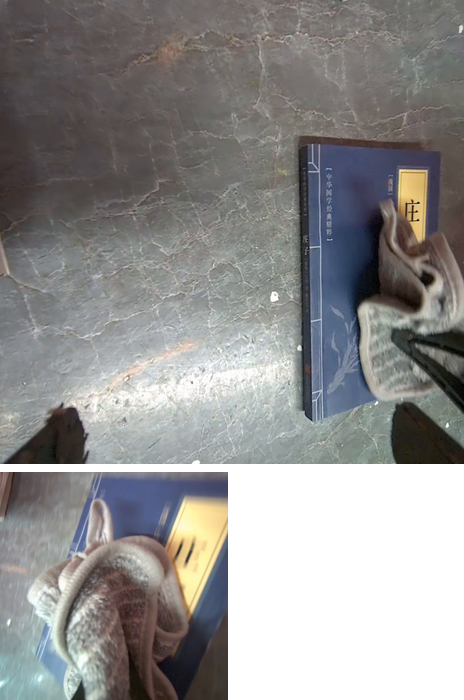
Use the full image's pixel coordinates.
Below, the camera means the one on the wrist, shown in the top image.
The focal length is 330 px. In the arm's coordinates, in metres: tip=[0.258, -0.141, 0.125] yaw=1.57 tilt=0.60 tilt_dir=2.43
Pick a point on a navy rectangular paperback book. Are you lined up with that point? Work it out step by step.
Navy rectangular paperback book: pixel (337, 302)
Where the gripper would land if lowered straight down: (162, 319)
Gap right in the image ≈ 0.126 m
Gap up in the image ≈ 0.001 m
Image right, in the arm's axes = (cos(yaw), sin(yaw)) = (cos(1.57), sin(1.57)) = (0.001, 1.000)
Image up, in the arm's axes = (-sin(yaw), cos(yaw)) = (-1.000, 0.001)
Move = gap right × image right + gap up × image up = 0.126 × (0.001, 1.000) + 0.001 × (-1.000, 0.001) = (-0.001, 0.126) m
Target = tip + move = (0.258, -0.141) + (-0.001, 0.126) = (0.257, -0.015) m
Length of the move = √((-0.001)² + 0.126²) = 0.126 m
Lined up (within 0.02 m)? 0.126 ≥ 0.02, so no
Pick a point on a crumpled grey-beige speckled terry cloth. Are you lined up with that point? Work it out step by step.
Crumpled grey-beige speckled terry cloth: pixel (410, 302)
Where the gripper would land if lowered straight down: (162, 319)
Gap right in the image ≈ 0.158 m
Gap up in the image ≈ 0.005 m
Image right, in the arm's axes = (cos(yaw), sin(yaw)) = (cos(1.57), sin(1.57)) = (0.001, 1.000)
Image up, in the arm's axes = (-sin(yaw), cos(yaw)) = (-1.000, 0.001)
Move = gap right × image right + gap up × image up = 0.158 × (0.001, 1.000) + 0.005 × (-1.000, 0.001) = (-0.005, 0.158) m
Target = tip + move = (0.258, -0.141) + (-0.005, 0.158) = (0.253, 0.017) m
Length of the move = √((-0.005)² + 0.158²) = 0.158 m
Lined up (within 0.02 m)? 0.158 ≥ 0.02, so no
